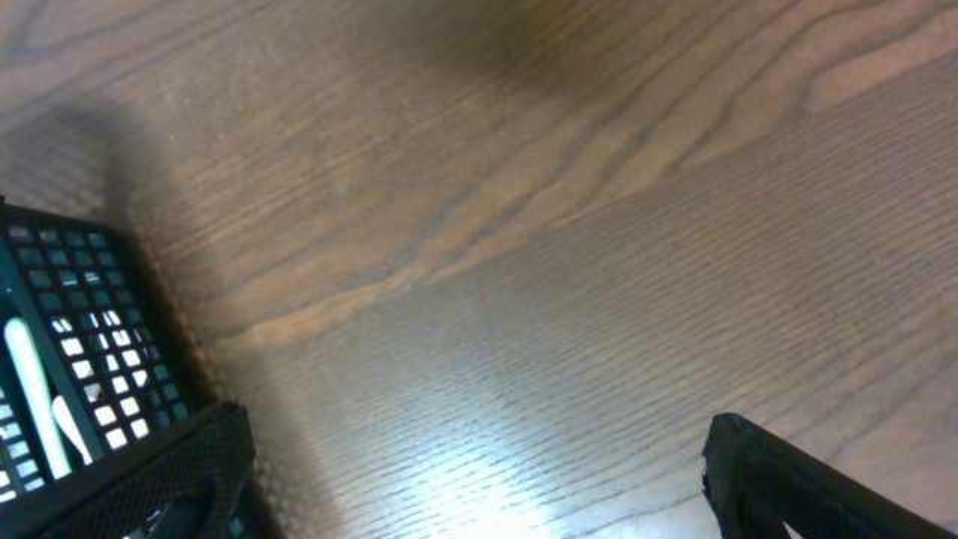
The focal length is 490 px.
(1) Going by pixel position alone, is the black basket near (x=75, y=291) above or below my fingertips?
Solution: In the image, the black basket near (x=75, y=291) is above the fingertips.
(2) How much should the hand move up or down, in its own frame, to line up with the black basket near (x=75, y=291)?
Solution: Move the gripper 40mm down.
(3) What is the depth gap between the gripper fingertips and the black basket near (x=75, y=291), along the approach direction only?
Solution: Looks like 142mm.
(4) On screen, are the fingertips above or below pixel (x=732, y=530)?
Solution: In the camera image, the fingertips are above pixel (x=732, y=530).
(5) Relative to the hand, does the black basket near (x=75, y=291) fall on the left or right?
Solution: Should be left.
